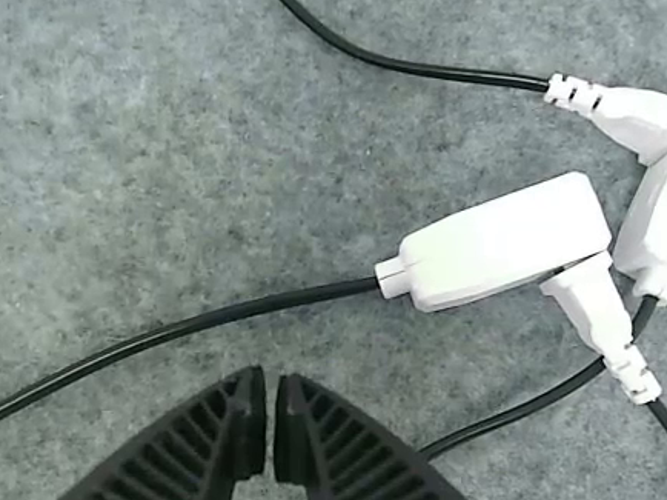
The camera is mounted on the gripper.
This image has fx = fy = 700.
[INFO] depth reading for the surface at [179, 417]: 111 millimeters
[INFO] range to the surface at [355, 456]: 107 millimeters
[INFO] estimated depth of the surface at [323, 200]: 191 millimeters
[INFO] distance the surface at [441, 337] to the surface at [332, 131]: 64 millimeters
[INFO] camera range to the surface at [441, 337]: 185 millimeters
